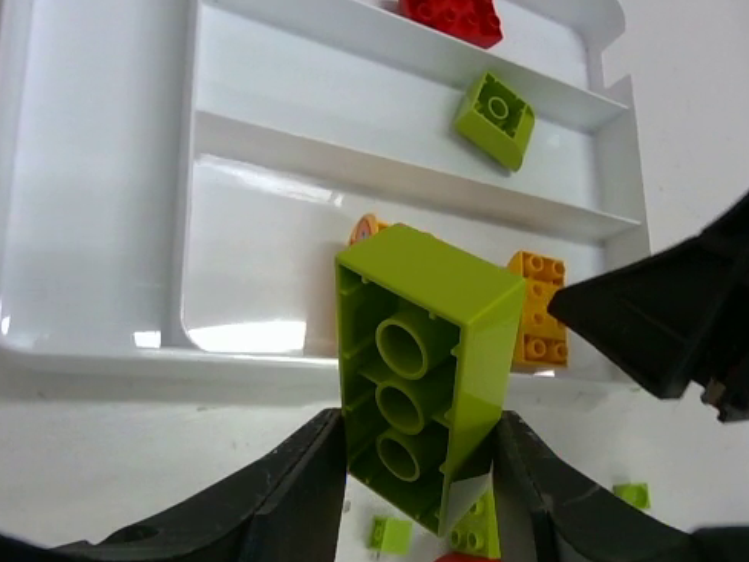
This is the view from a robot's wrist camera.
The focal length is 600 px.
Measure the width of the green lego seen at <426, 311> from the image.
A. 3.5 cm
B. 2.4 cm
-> A. 3.5 cm
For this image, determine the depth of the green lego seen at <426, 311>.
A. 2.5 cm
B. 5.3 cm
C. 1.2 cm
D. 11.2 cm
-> D. 11.2 cm
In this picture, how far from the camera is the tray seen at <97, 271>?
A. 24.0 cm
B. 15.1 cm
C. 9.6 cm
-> A. 24.0 cm
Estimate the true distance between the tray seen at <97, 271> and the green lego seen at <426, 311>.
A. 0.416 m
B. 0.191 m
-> B. 0.191 m
